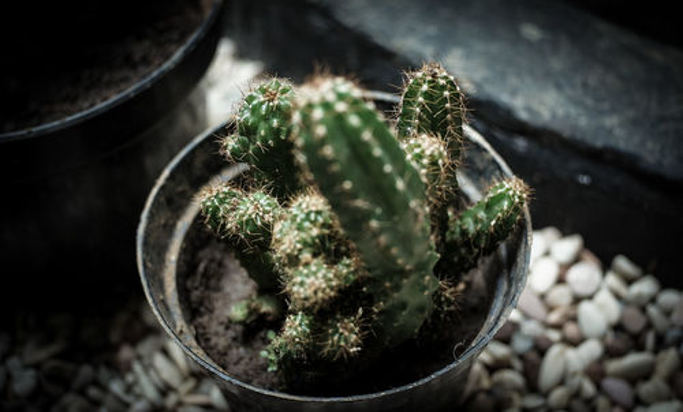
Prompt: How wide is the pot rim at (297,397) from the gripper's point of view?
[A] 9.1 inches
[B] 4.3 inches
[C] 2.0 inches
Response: [B] 4.3 inches

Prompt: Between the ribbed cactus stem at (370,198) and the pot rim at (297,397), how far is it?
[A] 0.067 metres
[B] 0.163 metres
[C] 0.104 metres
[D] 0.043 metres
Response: [A] 0.067 metres

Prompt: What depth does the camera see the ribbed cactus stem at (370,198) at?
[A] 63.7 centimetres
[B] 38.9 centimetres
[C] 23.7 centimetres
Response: [C] 23.7 centimetres

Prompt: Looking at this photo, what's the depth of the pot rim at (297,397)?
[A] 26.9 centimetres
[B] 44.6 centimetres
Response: [A] 26.9 centimetres

